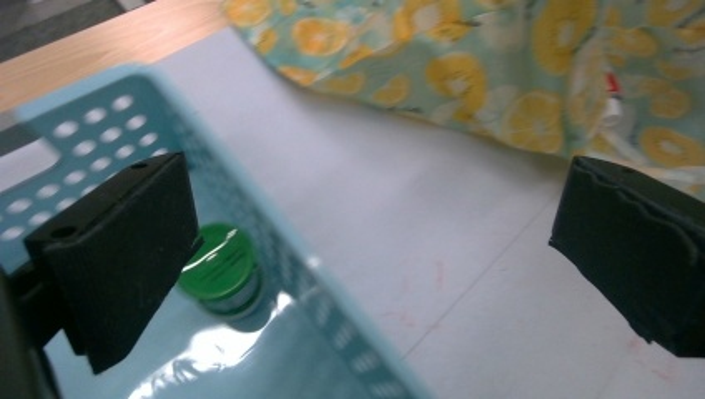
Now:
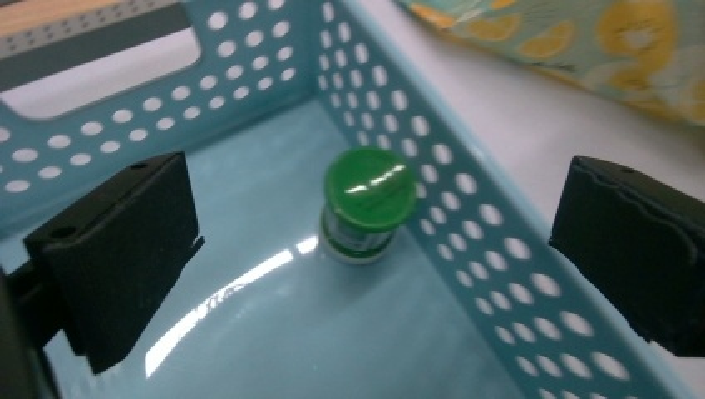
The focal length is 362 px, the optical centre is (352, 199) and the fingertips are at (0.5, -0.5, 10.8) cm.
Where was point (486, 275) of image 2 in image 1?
[327, 315]
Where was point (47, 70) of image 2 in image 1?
out of view
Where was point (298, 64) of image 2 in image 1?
[166, 144]
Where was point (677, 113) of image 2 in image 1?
[503, 141]
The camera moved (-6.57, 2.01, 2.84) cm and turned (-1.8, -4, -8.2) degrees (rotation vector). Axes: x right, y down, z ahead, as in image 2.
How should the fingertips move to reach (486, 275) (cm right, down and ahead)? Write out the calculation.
In image 1: (327, 315)
Lens distortion: small
Without the rotation = (327, 315) rotated by (1.8, 4, 8.2) degrees = (337, 299)
Disparity in x = 337 − 486 = -149 px
Pixels from centre = 337 − 352 = -15 px
Depth = (focal length × move right − pixels from centre × move ahead) / disparity = (362 × (-6.57) − (-15) × 2.84) / (-149) = (-2378.34 − (-42.6)) / (-149) = -2335.74 / (-149) = 15.7 cm
Right of the camera = (x − centre x) × depth / focal length = (486 − 352) × 15.7 / 362 = 5.8 cm
Down from the camera = (y − centre y) × depth / focal length = (275 − 199) × 15.7 / 362 = 3.3 cm
From the fingertips = (right, down, depth) − fingertips = (5.8, 3.3, 15.7) − (0.5, -0.5, 10.8) = (5.3, 3.8, 4.9) cm
Between the fingers? no
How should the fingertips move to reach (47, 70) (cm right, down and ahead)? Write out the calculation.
In image 1: out of view, so can't triangulate
Estimated depth ≈ 15.0 cm
Right of the camera ≈ -12.8 cm
Down from the camera ≈ -5.4 cm
From the fingertips = (right, down, depth) − fingertips = (-12.8, -5.4, 15.0) − (0.5, -0.5, 10.8) = (-13.3, -4.9, 4.2) cm
Between the fingers? no
